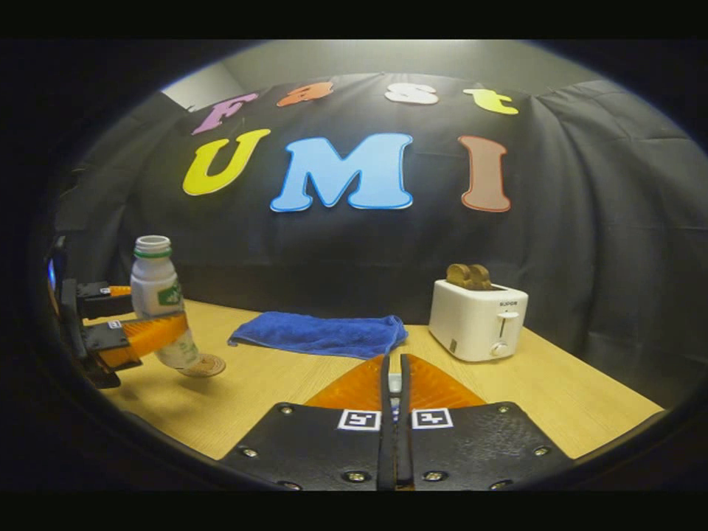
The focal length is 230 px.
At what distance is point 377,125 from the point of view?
513mm

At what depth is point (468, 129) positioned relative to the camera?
1.538 feet

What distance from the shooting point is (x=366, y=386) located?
0.09 metres

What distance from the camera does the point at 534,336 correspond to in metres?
0.43

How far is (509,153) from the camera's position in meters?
0.46

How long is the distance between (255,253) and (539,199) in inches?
33.34

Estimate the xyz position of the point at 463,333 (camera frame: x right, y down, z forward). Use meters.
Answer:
(0.194, 0.137, 0.347)

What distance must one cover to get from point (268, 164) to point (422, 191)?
1.526 feet

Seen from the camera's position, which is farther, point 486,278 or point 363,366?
point 486,278

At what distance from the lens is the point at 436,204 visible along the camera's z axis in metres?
0.52

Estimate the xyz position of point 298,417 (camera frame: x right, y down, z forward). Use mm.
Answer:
(-22, 60, 59)

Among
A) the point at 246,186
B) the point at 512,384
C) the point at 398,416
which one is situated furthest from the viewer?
the point at 246,186

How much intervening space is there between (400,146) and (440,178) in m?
0.15

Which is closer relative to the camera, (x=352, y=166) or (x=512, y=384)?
(x=512, y=384)

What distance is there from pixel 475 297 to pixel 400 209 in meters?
0.31

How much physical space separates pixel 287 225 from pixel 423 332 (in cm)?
48.2

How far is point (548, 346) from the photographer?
0.35 m

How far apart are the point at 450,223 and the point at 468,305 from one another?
270 millimetres

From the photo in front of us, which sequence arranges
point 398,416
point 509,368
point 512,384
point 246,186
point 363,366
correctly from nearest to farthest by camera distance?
point 398,416, point 363,366, point 512,384, point 509,368, point 246,186

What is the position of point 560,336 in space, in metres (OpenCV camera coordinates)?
(0.527, 0.196, 0.345)

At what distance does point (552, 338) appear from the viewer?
1.211ft

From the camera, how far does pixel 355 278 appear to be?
57.4cm

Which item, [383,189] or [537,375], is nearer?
[537,375]
